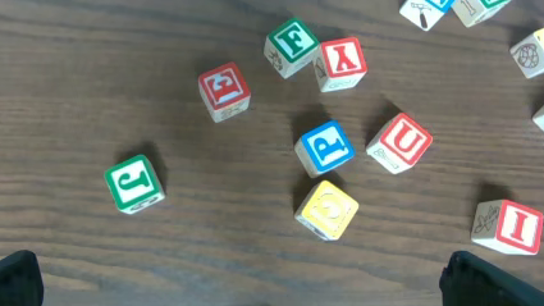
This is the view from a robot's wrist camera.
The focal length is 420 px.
Suppose the yellow cube at (325, 213) leans over sideways onto the green-edged cube at (137, 191). Which side of the yellow cube at (325, 213) should be propped, right or left, camera's view?
left
Dragging the mouse pointer from the yellow cube at (325, 213) to the green-edged cube at (137, 191) in this image, which way would it move, left or right?
left
